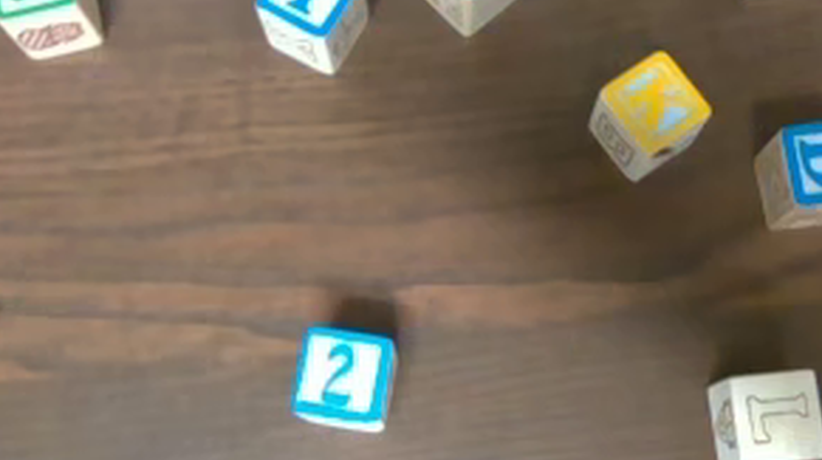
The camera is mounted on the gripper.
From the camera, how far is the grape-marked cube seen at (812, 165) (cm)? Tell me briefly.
Looks like 32.1 centimetres.
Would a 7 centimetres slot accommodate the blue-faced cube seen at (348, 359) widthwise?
yes
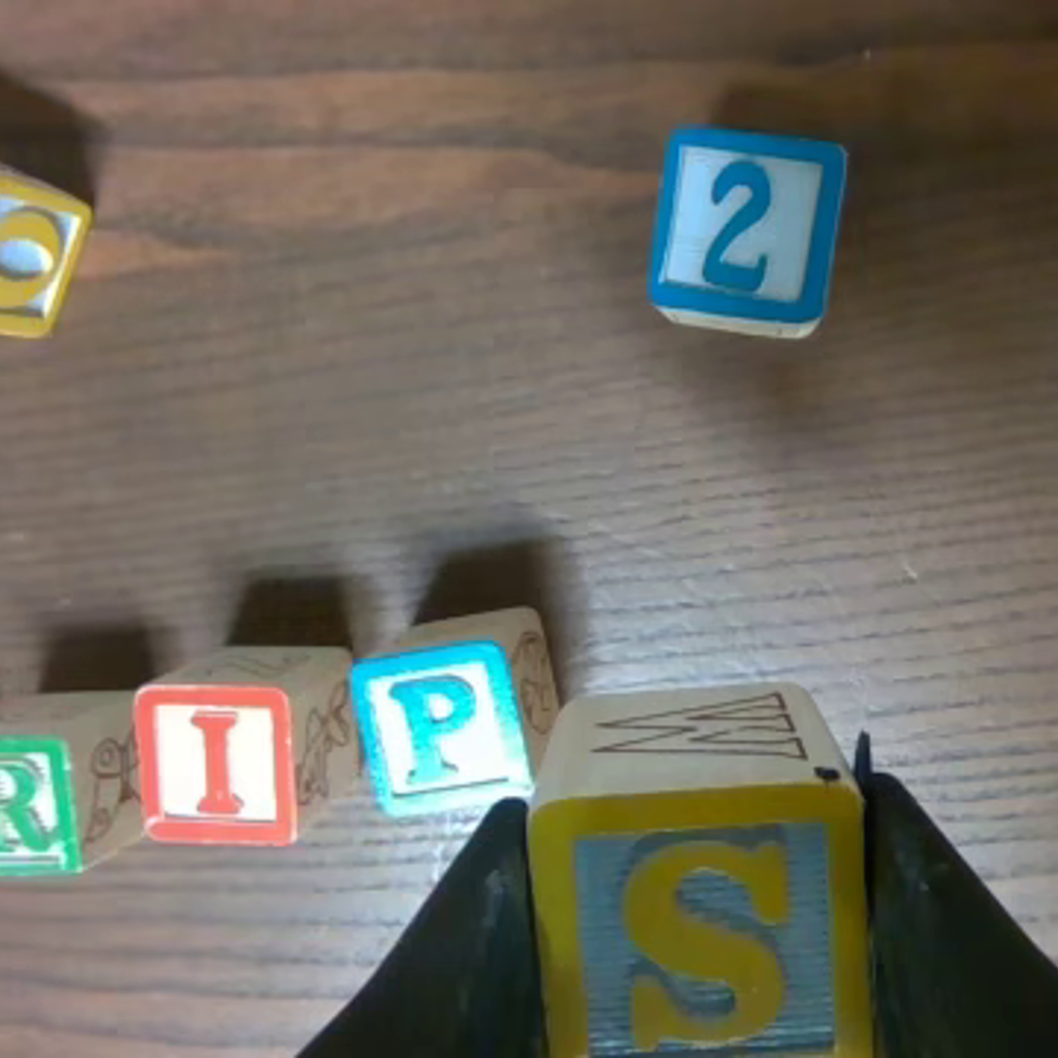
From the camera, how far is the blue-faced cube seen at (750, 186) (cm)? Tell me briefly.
Looks like 15.5 centimetres.
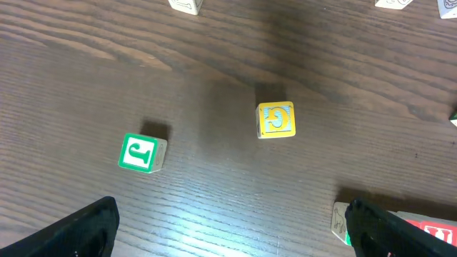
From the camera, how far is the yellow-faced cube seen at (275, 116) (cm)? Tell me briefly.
Looks like 20.2 centimetres.
